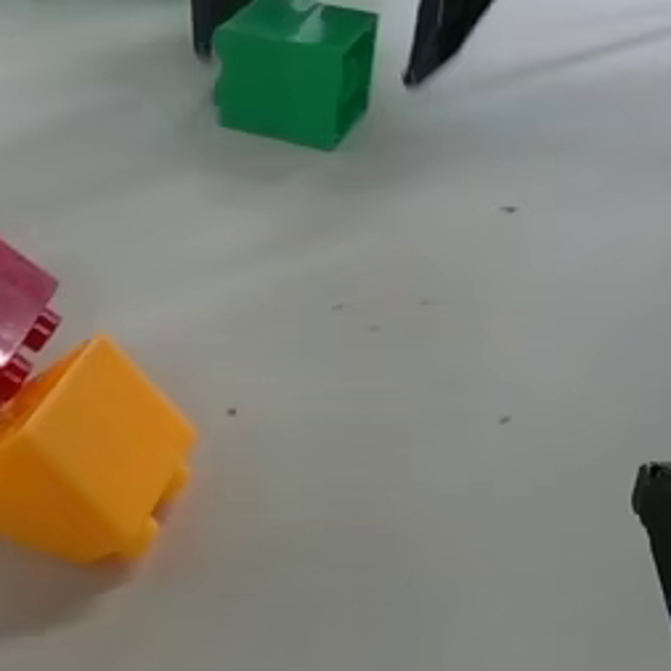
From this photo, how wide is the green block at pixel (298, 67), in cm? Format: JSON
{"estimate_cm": 4.6}
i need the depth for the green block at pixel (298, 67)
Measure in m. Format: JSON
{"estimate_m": 0.295}
